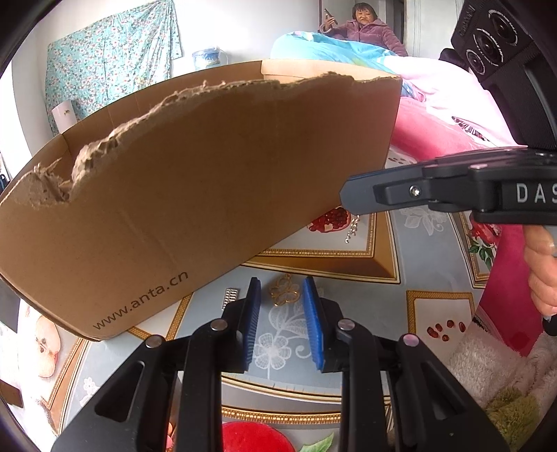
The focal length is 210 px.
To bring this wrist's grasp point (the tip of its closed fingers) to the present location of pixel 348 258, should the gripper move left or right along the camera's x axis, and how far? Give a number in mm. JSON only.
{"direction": "right", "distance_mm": 48}

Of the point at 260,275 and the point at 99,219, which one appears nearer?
the point at 99,219

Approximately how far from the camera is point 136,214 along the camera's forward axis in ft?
0.238

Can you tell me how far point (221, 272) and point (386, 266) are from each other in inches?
4.47

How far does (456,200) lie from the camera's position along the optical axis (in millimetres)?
57

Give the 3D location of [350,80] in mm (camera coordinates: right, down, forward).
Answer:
(40, -87, 93)

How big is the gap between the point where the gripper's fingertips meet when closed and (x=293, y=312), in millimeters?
18

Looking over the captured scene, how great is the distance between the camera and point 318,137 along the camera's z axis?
4.33 inches

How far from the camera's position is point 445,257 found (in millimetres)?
137

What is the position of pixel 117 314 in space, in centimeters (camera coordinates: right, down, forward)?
(-9.6, 4.8, 9.4)

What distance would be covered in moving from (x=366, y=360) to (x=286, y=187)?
97mm

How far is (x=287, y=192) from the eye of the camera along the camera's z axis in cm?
12.4

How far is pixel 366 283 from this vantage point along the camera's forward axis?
129 mm

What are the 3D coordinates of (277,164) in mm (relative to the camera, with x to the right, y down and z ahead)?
(-1, -35, 105)

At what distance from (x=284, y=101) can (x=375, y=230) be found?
0.121m

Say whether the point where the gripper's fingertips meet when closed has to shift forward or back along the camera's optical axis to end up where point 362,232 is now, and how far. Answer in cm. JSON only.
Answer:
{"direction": "forward", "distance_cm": 2.7}

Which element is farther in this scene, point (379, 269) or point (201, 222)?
point (379, 269)

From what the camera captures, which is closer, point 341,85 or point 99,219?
point 99,219

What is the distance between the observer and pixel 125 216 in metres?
0.070

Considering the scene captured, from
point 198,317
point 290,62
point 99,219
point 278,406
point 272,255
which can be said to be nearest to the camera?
point 99,219

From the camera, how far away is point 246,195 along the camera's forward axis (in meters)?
0.106

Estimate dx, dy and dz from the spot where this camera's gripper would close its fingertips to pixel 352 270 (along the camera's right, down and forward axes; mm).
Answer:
(49, -11, 6)

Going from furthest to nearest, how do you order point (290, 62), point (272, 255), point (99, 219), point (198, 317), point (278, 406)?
point (290, 62)
point (272, 255)
point (198, 317)
point (278, 406)
point (99, 219)

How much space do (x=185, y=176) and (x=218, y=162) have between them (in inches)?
0.60

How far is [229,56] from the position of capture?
147.5cm

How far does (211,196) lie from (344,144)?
9.3 centimetres

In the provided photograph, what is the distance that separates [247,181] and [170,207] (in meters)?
0.038
